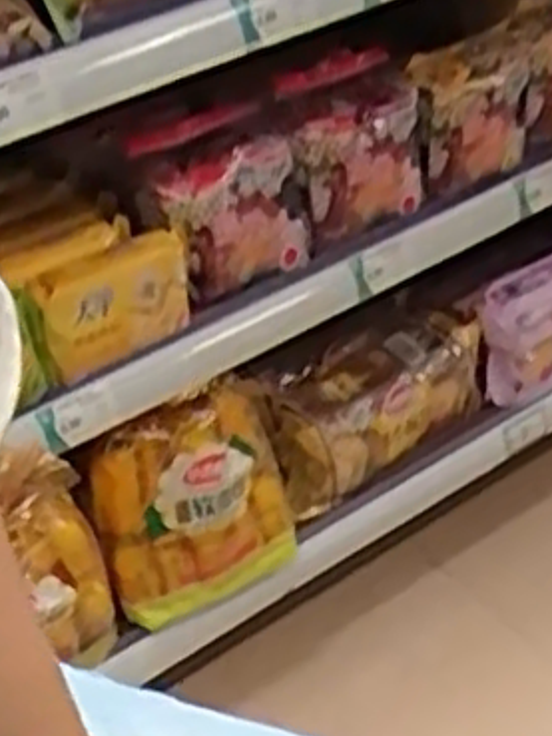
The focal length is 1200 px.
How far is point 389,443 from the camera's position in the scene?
122.5cm

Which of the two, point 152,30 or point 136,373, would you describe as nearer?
point 152,30

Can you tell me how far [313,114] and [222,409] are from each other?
26.9 centimetres

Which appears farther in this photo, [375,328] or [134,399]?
[375,328]

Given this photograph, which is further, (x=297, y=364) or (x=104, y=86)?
(x=297, y=364)

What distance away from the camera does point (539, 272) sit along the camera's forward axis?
128.3cm

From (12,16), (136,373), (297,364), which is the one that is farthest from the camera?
(297,364)

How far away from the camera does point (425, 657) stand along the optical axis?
1.306 meters

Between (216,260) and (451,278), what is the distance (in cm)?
39.4

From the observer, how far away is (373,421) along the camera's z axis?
1214 millimetres

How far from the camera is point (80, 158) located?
3.589 feet

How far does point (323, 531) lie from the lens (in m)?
1.193

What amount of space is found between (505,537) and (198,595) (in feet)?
2.864

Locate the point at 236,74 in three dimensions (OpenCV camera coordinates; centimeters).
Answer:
(-3.3, -25.3, 109.9)

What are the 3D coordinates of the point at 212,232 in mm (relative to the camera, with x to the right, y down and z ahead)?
(-52, -111, 1036)

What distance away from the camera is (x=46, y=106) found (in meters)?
0.858

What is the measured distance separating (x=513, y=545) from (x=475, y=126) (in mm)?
903

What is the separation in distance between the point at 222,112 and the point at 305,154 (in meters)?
0.081

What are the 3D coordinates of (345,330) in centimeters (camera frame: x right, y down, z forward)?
(7.6, -4.0, 130.1)

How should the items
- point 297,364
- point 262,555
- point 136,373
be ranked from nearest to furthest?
point 136,373, point 262,555, point 297,364

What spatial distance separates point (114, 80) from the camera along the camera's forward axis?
2.869 ft

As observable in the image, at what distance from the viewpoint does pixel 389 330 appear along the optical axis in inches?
51.12

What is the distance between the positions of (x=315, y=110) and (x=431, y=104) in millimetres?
103
